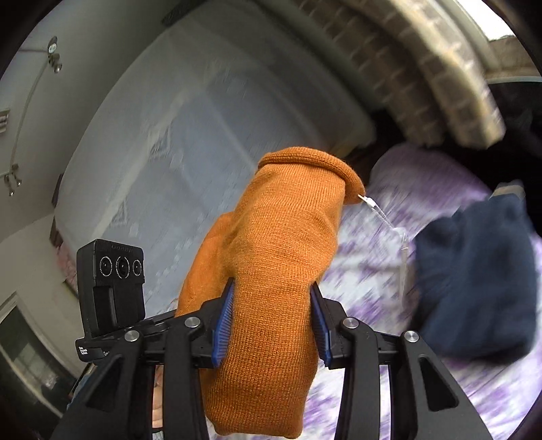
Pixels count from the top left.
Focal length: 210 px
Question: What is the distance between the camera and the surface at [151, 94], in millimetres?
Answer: 633

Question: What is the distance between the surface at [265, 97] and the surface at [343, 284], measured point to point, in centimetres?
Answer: 63.1

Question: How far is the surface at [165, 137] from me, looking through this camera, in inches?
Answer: 28.1

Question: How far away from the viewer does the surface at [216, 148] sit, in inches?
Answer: 27.3

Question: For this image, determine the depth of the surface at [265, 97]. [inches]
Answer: 24.1

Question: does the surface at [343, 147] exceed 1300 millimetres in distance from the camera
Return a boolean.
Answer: false

